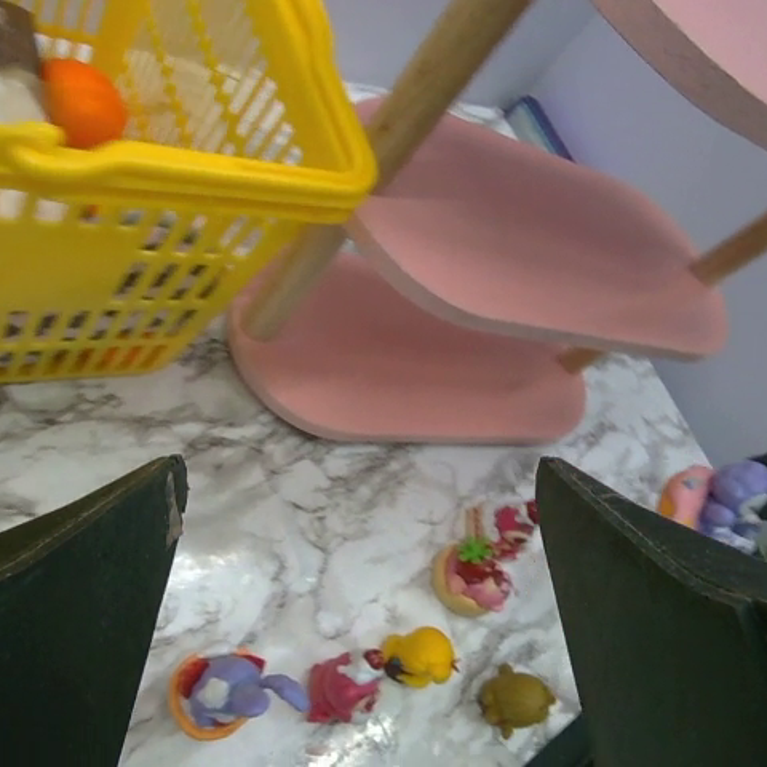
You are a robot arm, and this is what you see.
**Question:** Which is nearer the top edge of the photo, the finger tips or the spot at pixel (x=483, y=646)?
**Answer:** The finger tips.

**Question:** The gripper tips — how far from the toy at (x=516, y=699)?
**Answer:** 14.4 inches.

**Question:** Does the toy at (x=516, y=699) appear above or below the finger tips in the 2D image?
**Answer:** Below.

